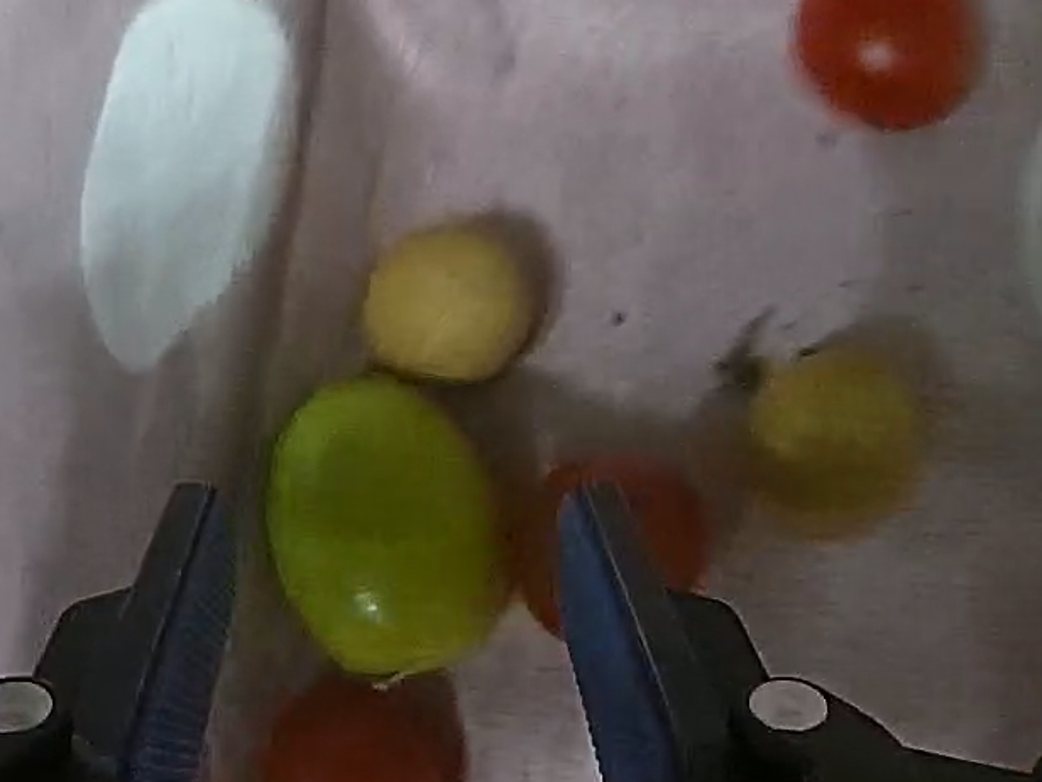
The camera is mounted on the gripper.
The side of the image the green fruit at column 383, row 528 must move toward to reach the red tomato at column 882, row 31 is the right.
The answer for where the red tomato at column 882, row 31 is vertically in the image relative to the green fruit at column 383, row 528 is up.
